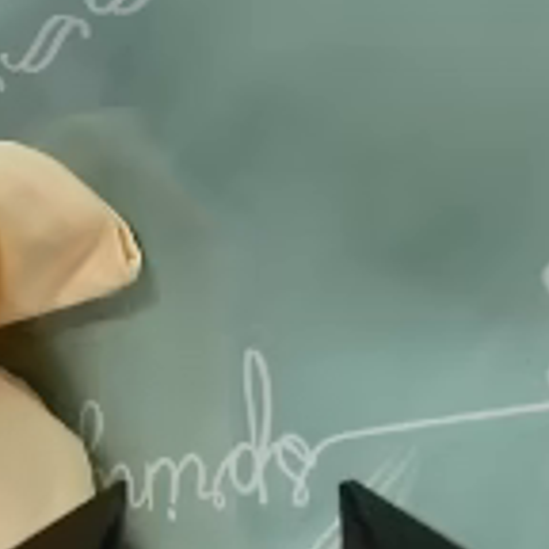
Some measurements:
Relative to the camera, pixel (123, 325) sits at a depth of 249 millimetres.
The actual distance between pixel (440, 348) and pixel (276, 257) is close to 45 millimetres.
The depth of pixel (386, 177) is 192 millimetres.
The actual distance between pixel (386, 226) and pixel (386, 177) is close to 11 millimetres.
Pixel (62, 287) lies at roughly 235 millimetres from the camera.
